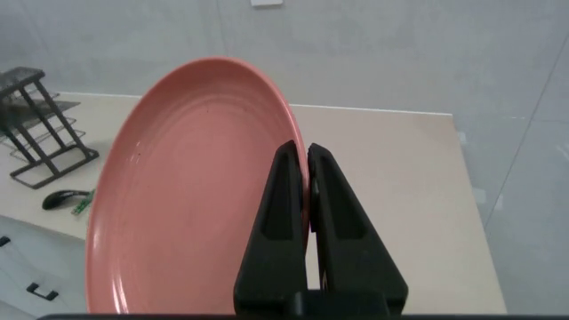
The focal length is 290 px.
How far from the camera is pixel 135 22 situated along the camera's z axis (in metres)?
0.908

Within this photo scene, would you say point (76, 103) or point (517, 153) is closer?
point (517, 153)

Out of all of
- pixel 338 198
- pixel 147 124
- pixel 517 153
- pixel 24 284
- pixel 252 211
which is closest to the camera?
pixel 338 198

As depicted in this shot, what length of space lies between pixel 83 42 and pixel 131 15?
0.281 m

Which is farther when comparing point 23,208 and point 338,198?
point 23,208

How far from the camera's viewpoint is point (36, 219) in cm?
53.1

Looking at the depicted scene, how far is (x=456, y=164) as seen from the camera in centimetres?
55.7

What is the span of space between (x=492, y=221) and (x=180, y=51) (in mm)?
1107

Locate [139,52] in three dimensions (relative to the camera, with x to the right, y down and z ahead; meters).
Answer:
(-0.481, -0.368, 0.977)

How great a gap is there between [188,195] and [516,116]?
0.820 metres

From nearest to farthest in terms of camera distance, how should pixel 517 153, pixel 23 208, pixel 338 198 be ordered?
pixel 338 198, pixel 23 208, pixel 517 153

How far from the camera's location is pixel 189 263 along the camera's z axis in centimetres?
15.6

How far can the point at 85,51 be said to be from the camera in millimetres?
1057

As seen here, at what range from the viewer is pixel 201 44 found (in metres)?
0.874

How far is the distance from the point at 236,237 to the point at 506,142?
0.840 m

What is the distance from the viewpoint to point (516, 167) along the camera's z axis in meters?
0.751

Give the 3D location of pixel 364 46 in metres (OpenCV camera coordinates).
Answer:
(0.209, -0.285, 0.715)

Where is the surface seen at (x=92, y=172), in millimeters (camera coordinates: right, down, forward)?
(-429, 26, 653)

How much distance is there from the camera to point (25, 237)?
0.600 m

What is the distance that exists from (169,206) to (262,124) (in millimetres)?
78

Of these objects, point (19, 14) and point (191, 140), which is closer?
point (191, 140)

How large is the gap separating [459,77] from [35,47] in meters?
1.499

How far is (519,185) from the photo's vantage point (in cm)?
77.4
